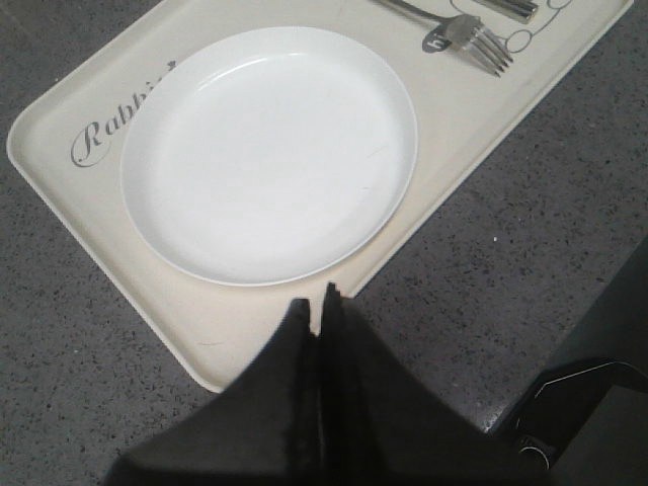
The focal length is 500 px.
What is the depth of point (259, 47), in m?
0.356
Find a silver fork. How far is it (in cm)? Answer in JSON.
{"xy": [464, 29], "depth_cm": 34.3}
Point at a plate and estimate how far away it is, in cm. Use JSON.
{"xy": [268, 156], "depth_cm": 32.3}
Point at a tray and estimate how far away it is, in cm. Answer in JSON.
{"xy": [64, 142], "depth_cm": 35.6}
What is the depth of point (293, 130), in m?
0.328
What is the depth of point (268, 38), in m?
0.355
